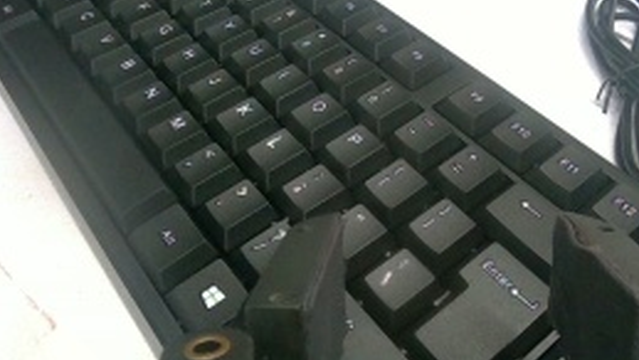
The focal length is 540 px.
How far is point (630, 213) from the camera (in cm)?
14.3
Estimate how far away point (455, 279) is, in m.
0.135
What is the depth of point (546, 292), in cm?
13.1
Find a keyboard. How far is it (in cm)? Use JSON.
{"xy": [240, 104], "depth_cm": 17.1}
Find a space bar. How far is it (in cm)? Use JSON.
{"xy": [127, 183], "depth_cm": 15.6}
